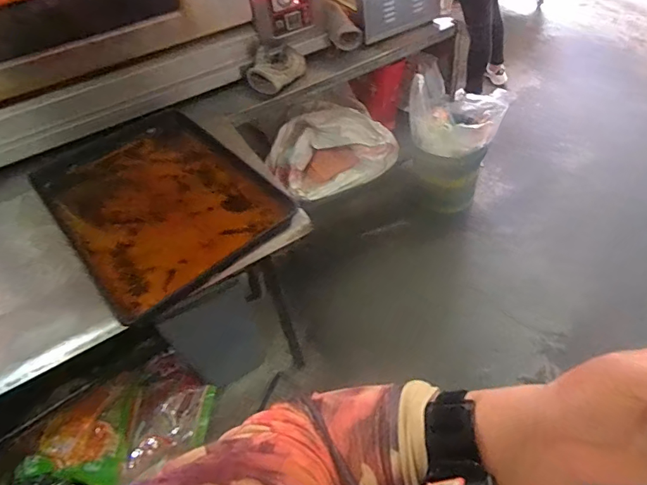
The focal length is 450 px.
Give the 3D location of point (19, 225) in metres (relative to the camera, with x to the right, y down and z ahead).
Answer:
(-0.689, -0.043, 1.082)

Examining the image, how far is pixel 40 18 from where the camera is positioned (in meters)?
1.143

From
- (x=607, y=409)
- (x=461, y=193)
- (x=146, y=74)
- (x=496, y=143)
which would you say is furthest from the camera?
(x=496, y=143)

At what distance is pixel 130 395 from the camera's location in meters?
1.488

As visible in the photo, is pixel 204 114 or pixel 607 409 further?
pixel 204 114

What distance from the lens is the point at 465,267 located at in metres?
1.928

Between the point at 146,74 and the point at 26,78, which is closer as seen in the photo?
the point at 26,78

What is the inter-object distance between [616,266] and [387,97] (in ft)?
3.846

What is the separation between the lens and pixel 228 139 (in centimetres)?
133.6

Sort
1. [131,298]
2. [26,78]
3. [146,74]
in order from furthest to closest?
[146,74] > [26,78] > [131,298]

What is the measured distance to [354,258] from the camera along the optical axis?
6.466ft

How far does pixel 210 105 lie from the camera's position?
1406mm

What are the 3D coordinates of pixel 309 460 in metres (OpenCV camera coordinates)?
(-0.007, 0.143, 0.311)

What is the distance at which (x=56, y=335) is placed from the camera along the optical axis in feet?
2.918

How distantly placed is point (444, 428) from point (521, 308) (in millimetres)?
1721

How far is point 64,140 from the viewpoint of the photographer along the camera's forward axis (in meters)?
1.337

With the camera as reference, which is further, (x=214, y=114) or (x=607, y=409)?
(x=214, y=114)

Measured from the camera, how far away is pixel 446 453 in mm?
306

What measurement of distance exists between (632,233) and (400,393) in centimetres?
187.0

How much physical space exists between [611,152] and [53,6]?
225.0 cm

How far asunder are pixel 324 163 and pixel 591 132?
1410mm

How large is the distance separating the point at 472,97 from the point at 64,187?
1.484m

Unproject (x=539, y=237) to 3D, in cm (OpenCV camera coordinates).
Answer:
(90.9, -2.4, 182.4)
